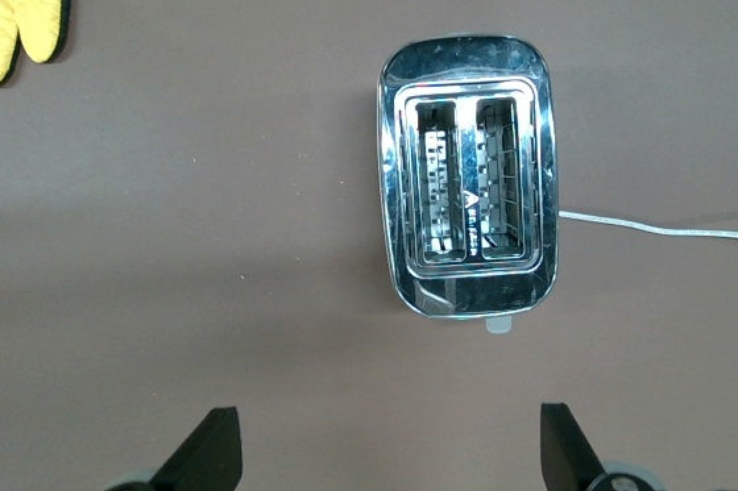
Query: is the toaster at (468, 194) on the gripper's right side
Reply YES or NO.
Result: YES
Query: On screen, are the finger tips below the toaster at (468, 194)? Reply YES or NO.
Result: YES
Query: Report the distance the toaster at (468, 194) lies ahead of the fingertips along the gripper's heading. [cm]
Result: 29.0 centimetres
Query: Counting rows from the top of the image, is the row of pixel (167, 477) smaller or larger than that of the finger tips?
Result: larger
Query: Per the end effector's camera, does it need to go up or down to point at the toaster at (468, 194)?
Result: up
